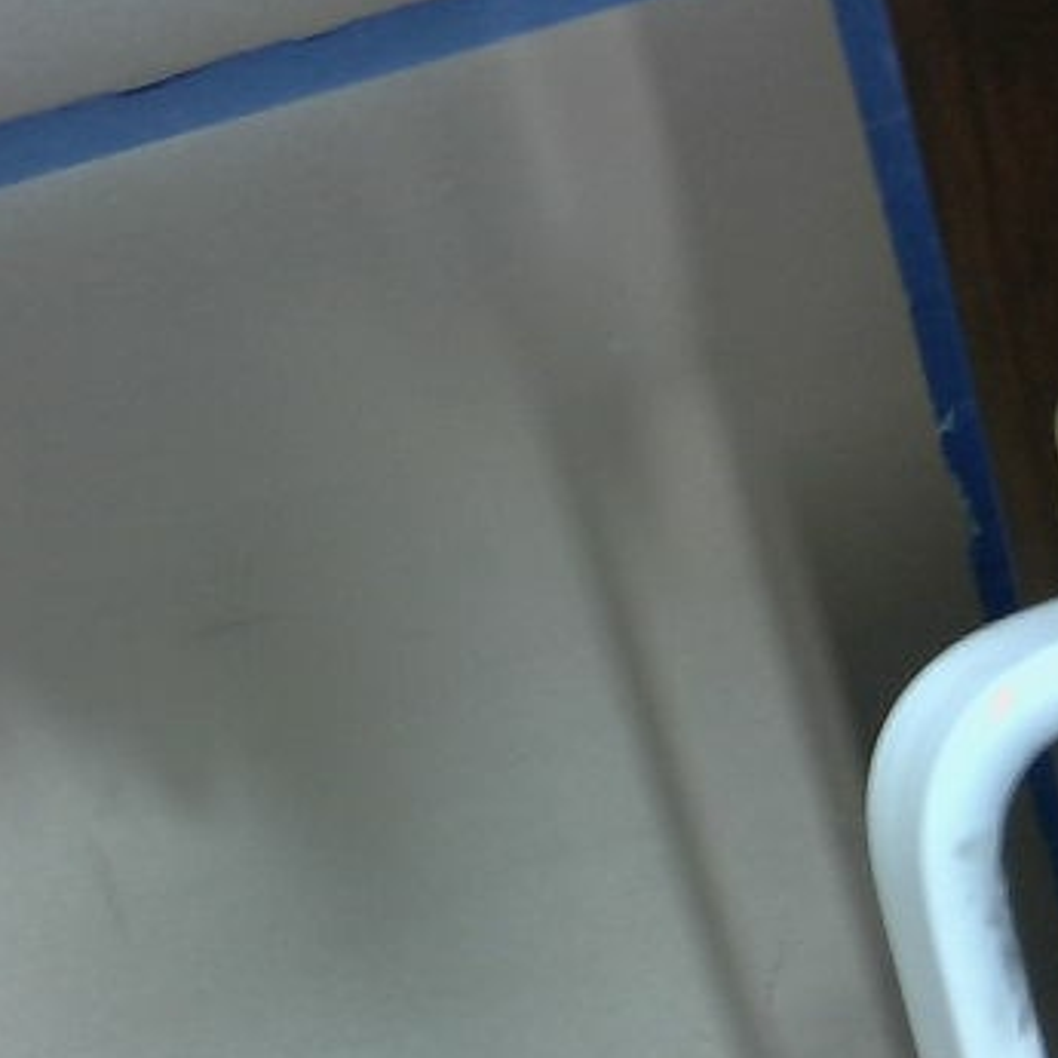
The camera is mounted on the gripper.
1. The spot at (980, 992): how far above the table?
~11.5 cm
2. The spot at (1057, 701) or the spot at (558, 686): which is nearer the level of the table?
the spot at (558, 686)
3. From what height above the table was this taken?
~25.8 cm
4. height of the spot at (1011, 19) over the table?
~9.8 cm
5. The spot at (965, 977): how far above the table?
~11.5 cm
